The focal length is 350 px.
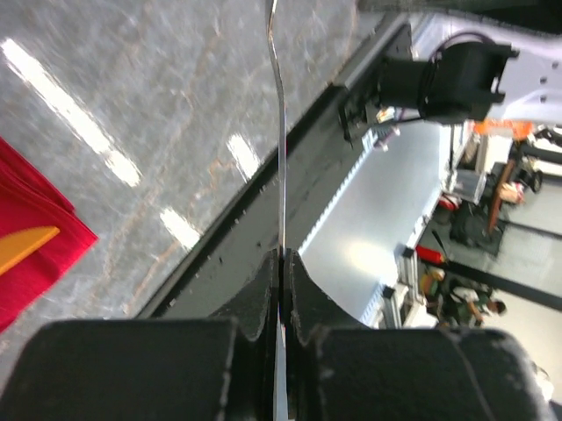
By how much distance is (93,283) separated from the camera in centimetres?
22.5

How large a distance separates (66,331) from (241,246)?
0.30 meters

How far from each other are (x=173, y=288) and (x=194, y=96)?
0.15 m

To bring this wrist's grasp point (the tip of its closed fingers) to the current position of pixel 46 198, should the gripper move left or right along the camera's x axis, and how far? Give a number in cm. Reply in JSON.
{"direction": "left", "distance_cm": 11.8}

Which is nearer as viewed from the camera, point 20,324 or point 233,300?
point 233,300

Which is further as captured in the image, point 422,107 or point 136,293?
point 422,107

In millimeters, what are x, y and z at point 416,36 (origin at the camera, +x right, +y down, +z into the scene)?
(203, -273, 530)

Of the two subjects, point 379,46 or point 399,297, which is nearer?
point 379,46

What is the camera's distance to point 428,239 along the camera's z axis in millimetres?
4264

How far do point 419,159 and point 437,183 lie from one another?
0.24 metres

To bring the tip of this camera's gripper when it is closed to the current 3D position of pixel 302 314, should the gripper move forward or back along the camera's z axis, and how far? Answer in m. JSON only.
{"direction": "back", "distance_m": 0.071}

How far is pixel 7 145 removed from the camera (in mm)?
160

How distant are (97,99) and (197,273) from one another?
0.526 feet

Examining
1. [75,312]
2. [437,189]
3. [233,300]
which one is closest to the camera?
[233,300]

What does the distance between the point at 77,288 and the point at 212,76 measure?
0.17m

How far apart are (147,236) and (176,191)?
1.55 inches

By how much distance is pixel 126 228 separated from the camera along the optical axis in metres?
0.23

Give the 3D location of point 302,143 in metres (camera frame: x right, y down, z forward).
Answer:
(0.018, -0.073, 0.369)

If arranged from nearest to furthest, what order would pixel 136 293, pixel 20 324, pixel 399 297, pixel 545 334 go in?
pixel 20 324 < pixel 136 293 < pixel 399 297 < pixel 545 334

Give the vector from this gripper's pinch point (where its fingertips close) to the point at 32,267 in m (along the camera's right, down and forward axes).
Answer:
(-0.131, 0.011, 0.028)

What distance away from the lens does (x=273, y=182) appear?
1.142 ft

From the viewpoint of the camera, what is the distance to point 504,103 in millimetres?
359

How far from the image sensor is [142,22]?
0.668 ft

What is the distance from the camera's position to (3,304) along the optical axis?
0.17 m

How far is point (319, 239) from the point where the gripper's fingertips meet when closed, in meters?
0.32

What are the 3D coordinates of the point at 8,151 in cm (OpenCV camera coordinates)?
(-13.0, -2.8, 15.9)

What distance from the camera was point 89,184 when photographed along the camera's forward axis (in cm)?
20.6
